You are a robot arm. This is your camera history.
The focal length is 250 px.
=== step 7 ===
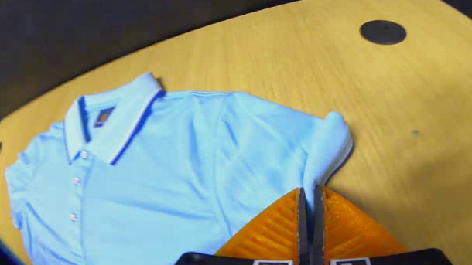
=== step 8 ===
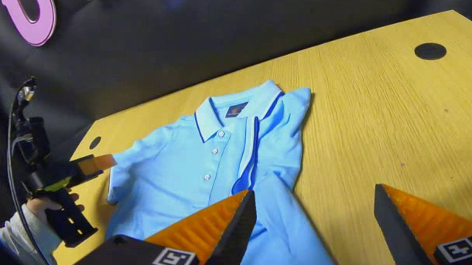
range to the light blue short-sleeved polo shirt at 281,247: 21.8 cm.
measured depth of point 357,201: 21.6 cm.
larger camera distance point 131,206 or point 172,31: Point 172,31.
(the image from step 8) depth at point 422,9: 35.3 cm.
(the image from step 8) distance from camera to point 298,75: 41.3 cm.
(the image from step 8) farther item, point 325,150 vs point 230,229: Point 325,150.
